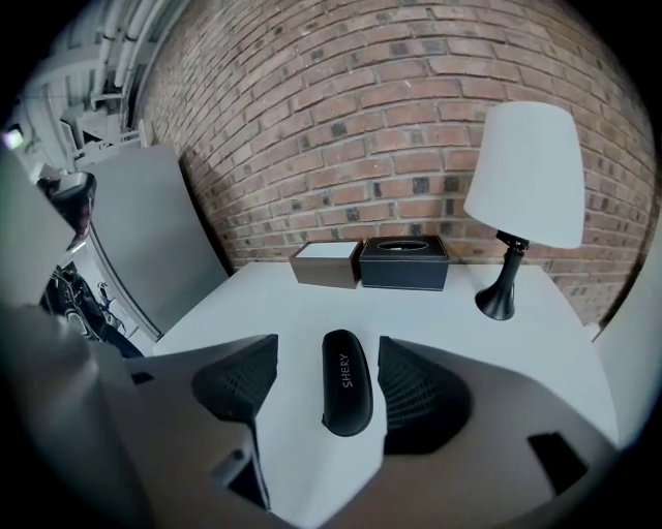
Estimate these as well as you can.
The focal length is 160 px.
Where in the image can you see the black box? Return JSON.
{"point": [404, 260]}
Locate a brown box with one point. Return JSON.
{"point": [325, 260]}
